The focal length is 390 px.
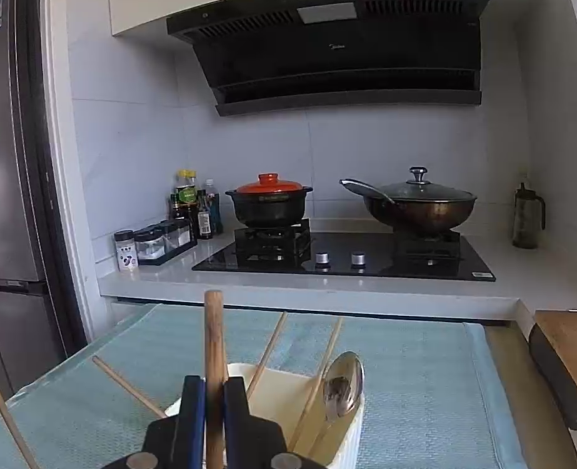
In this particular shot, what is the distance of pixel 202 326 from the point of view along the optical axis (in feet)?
2.50

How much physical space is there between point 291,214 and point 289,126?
0.40 metres

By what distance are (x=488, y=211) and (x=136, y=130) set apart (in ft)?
3.87

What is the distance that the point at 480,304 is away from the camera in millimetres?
699

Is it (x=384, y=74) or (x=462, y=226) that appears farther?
(x=462, y=226)

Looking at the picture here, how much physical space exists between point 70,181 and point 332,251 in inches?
28.09

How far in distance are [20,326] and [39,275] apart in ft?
0.85

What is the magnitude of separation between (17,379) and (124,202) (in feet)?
2.71

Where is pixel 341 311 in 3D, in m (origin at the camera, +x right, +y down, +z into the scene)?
(0.112, 0.156, 0.779)

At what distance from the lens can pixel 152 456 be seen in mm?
69

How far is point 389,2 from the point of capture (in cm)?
85.8

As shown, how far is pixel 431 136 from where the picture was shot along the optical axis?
119.1cm

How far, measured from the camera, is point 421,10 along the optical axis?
895 millimetres

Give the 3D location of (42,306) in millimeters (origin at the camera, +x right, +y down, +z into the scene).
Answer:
(-721, 201, 950)

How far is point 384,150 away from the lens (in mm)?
1243

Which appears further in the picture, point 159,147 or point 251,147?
point 251,147

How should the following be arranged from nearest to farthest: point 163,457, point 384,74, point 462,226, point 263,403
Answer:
1. point 163,457
2. point 263,403
3. point 384,74
4. point 462,226

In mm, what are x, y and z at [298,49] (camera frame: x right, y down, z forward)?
(52, -557, 1069)

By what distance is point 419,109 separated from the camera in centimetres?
118.4

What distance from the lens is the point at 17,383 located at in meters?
1.11

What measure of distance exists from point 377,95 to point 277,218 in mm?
511

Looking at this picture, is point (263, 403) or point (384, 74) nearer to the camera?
point (263, 403)

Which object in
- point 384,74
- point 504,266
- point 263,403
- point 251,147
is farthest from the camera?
point 251,147
